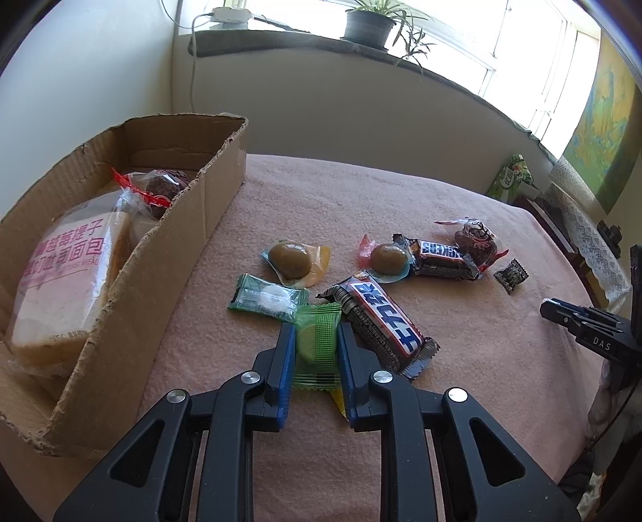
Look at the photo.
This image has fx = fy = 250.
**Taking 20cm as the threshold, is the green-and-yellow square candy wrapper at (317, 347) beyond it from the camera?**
No

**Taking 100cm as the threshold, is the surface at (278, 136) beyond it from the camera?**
No

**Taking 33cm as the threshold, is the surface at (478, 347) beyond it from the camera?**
No

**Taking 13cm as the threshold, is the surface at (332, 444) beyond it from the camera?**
No

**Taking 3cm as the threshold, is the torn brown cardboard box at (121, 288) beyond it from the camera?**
Yes

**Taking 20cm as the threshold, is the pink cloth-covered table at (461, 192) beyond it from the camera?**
Yes

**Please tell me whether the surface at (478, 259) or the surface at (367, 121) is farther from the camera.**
The surface at (367, 121)

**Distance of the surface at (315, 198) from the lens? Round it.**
23cm

